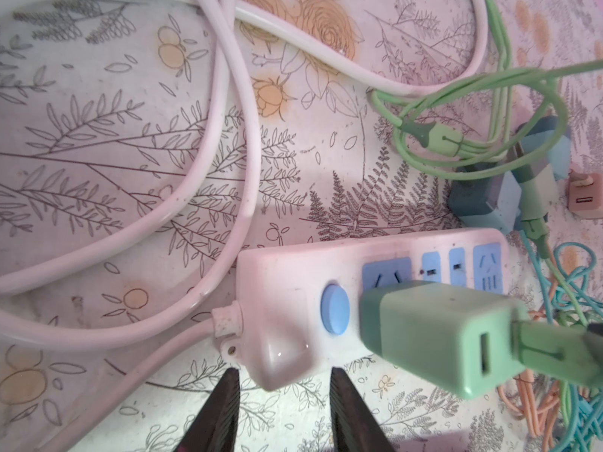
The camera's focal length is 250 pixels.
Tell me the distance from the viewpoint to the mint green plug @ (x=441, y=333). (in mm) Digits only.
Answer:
81
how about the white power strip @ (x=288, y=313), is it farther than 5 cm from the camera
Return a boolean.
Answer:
true
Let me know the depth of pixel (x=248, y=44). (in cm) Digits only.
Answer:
12.3
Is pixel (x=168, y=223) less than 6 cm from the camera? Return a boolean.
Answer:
false
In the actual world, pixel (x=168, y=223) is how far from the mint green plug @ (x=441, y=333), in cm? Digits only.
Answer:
10.7
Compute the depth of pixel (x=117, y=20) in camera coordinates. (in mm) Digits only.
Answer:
98
